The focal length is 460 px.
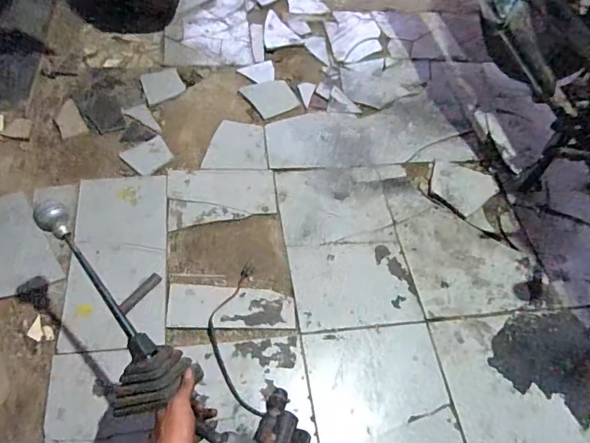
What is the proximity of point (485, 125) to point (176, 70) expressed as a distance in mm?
802

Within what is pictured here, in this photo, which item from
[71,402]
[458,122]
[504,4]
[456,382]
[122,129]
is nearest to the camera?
[71,402]

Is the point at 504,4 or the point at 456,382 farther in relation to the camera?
the point at 504,4

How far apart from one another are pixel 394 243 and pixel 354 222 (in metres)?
0.096

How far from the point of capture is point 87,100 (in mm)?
1085

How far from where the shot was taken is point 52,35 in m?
1.162

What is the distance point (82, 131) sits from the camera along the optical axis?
3.406ft

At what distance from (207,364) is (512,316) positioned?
1.949ft

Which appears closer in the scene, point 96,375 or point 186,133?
point 96,375

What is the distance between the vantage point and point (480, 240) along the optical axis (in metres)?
1.012

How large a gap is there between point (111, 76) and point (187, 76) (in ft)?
0.625

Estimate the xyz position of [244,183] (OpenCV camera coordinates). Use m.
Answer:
(-0.115, -0.086, 1.021)

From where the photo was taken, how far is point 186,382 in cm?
58.6

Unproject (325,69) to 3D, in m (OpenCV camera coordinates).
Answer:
(0.083, -0.418, 1.267)

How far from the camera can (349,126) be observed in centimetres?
114.6

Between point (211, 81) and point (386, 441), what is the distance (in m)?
0.916

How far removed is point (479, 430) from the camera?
793 mm

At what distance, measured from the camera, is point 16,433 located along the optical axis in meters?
0.699

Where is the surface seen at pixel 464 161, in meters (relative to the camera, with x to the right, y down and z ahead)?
(0.405, -0.145, 1.128)

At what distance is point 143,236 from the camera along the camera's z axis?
0.921 meters

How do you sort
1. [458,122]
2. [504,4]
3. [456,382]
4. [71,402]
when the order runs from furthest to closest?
[458,122], [504,4], [456,382], [71,402]

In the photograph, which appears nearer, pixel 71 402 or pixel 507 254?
pixel 71 402

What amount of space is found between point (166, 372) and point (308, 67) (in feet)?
3.037
